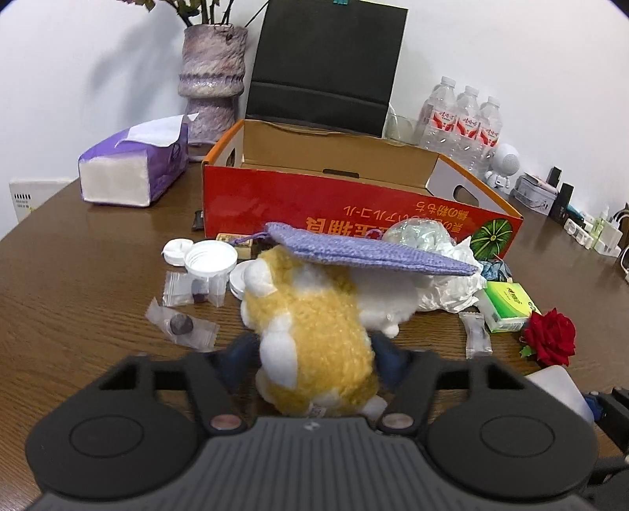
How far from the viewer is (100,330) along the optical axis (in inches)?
6.08

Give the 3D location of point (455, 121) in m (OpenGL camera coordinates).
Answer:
(0.314, 0.313, -0.534)

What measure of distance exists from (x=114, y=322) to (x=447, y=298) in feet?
0.775

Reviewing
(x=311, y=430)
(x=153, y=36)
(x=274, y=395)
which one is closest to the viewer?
(x=311, y=430)

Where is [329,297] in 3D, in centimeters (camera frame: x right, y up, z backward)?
(0.8, -1.6, -13.8)

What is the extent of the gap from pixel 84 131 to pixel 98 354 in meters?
0.785

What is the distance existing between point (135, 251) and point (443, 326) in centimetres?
26.7

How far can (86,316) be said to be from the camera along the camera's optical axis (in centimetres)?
16.0

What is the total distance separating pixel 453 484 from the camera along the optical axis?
0.038 meters

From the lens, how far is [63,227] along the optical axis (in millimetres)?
234

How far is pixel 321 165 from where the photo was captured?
450 mm

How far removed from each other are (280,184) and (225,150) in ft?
0.331

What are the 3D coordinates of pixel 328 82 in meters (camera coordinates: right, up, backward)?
(0.029, 0.327, -0.456)

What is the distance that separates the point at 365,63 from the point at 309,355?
51.4 centimetres

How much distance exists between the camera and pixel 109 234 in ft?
0.780

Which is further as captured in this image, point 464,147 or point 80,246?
point 464,147

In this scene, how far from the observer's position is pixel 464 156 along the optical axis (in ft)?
1.928

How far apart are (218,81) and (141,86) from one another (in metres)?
0.274

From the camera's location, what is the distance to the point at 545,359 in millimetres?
181

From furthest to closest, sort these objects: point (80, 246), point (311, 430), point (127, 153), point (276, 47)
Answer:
point (276, 47), point (127, 153), point (80, 246), point (311, 430)

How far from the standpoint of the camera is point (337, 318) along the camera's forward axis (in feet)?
0.425

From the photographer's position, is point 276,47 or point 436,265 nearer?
point 436,265

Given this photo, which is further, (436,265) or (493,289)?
(493,289)
